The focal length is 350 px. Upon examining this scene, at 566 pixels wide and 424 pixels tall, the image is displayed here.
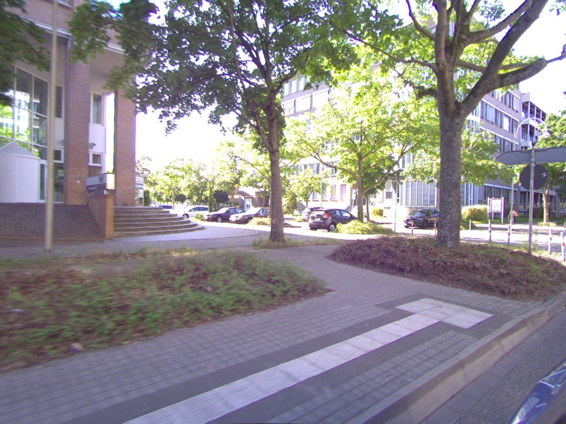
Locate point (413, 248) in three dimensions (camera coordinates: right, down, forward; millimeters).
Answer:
(2893, 788, 7963)

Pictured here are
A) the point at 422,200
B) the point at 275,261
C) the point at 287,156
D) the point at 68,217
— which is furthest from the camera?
the point at 422,200

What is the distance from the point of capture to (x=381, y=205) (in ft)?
147

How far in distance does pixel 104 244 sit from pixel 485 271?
30.6 feet

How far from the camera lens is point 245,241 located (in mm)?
11497

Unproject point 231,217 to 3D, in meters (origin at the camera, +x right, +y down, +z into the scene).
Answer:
(-4.08, 0.38, 27.63)

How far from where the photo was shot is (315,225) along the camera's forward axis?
21239 millimetres

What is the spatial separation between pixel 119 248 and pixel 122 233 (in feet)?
11.2

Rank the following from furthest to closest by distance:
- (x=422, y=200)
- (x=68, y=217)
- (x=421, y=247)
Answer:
(x=422, y=200)
(x=68, y=217)
(x=421, y=247)

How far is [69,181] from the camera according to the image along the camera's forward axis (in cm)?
1384

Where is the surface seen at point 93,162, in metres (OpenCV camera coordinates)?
(-12.16, -3.06, 21.99)

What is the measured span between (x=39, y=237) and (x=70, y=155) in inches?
206

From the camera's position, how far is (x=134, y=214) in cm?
1396

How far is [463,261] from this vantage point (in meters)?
6.85

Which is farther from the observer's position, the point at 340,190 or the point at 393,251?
the point at 340,190

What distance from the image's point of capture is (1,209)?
1125 cm

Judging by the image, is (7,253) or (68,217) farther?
(68,217)

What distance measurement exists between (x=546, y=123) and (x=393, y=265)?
32.5m

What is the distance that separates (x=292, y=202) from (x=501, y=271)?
1874 inches

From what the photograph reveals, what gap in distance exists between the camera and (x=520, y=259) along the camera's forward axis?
7.41 m

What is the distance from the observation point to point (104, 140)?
20895 mm

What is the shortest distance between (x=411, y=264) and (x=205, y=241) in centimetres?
669

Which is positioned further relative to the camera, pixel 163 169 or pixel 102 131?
pixel 163 169
